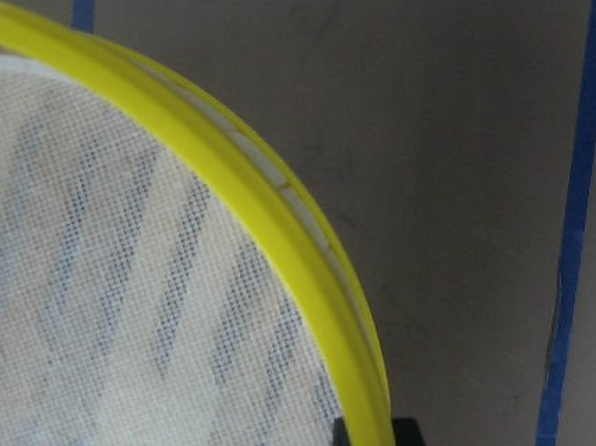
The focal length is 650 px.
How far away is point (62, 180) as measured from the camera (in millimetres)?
151

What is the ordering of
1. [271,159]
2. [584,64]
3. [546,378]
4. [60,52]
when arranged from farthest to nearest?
[546,378] > [584,64] > [271,159] > [60,52]

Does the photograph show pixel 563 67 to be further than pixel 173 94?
Yes

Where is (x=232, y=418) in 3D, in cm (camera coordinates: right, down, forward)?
(-1.5, 4.6, 15.4)

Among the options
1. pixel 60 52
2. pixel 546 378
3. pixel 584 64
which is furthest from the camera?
pixel 546 378

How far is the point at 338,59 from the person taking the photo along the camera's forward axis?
0.971 ft

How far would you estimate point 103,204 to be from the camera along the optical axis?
0.498 ft

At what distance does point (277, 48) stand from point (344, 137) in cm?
5.1

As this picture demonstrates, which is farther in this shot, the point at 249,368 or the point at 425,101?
the point at 425,101

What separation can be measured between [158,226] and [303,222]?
1.70 inches

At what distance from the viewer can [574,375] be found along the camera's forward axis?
1.014 feet

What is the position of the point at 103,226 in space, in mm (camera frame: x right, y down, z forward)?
(-45, 1, 153)

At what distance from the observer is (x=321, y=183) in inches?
11.97

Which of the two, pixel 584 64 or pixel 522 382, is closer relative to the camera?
pixel 584 64

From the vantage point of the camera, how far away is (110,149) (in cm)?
14.7

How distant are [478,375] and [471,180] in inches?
3.77

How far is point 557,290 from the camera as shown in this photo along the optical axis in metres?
0.30

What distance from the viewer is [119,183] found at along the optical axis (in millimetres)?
150

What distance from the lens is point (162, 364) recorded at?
6.12 inches

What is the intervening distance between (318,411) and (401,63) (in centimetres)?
19.2

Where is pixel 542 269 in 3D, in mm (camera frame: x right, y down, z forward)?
(117, 22, 303)

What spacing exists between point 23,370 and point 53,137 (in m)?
0.06

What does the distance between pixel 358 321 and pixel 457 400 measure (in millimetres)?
216
